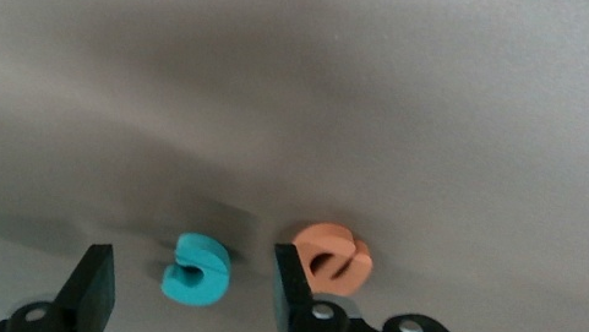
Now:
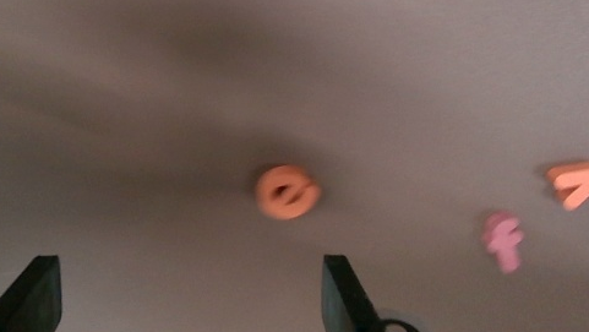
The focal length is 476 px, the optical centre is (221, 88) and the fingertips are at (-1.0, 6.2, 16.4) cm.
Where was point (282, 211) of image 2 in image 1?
[327, 287]
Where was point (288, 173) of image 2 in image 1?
[329, 234]
